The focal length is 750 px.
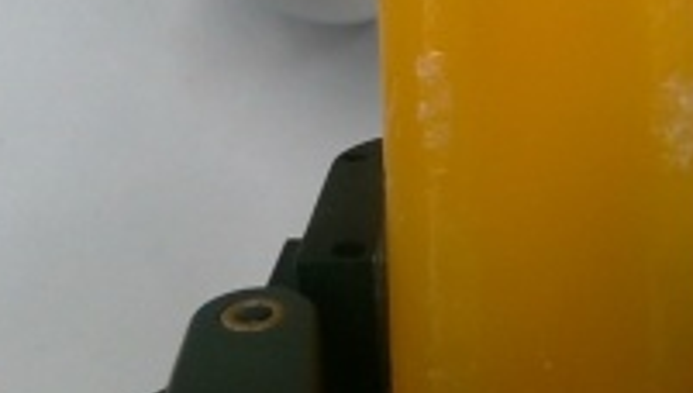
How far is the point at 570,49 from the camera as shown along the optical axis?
0.242 ft

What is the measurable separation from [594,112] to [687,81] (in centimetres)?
1.0

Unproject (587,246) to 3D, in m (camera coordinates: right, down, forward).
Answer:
(0.024, 0.005, 0.072)

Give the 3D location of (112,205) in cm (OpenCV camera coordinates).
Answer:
(-7.3, 0.3, 25.2)

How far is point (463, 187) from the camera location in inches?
2.92

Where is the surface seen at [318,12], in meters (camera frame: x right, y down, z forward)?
(-0.007, -0.052, 0.218)

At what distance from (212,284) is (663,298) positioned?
0.185 m

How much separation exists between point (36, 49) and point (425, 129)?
0.739 feet

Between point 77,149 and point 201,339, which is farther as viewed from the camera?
point 77,149

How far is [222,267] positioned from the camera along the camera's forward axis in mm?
242

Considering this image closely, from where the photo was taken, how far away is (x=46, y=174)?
257 millimetres

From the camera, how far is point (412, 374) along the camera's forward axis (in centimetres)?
7.5

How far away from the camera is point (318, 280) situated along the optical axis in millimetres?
84

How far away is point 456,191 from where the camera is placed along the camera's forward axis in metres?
0.074

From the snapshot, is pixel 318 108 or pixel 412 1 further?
pixel 318 108

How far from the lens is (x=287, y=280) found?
0.301ft

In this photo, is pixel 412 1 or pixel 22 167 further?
pixel 22 167

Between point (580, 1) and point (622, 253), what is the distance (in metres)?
0.026

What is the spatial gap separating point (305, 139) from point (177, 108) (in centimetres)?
4.3

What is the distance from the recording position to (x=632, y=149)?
0.238 feet
